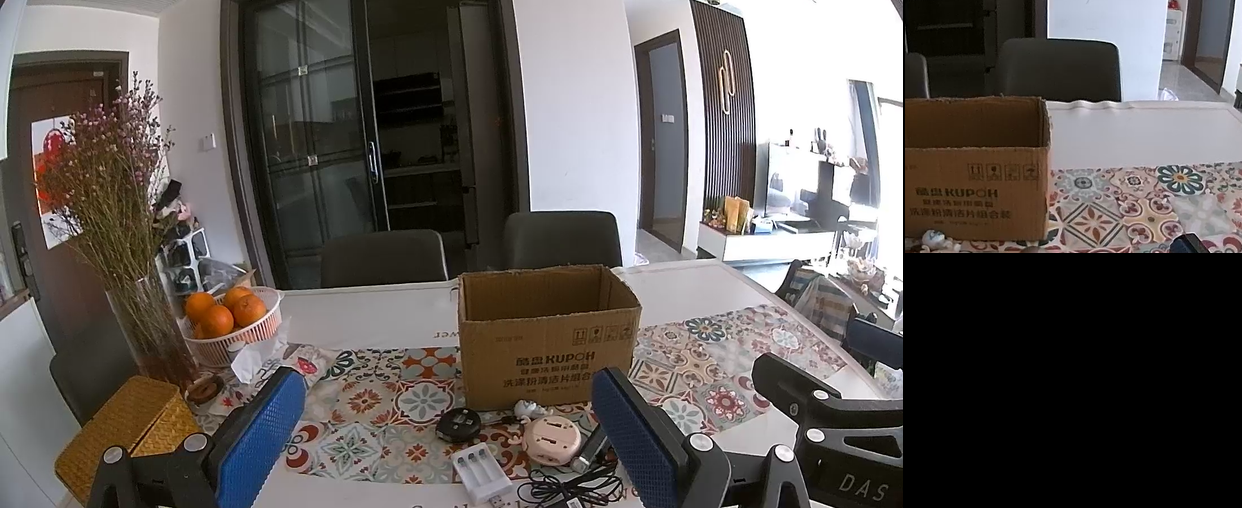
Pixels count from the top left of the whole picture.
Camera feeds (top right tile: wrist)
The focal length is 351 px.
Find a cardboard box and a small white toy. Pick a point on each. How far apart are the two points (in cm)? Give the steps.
Cardboard box: pixel (961, 184), depth: about 40.8 cm
Small white toy: pixel (938, 238), depth: about 43.7 cm
Gap across the image: about 8.5 cm
Depth gap = 43.7 - 40.8 = 2.9 cm
Total distance = sqrt(gap across the image^2 + depth gap^2) = sqrt(8.5^2 + 2.9^2) = 9.0 cm
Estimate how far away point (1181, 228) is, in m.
0.476
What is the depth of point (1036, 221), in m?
0.439
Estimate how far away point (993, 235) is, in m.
0.453
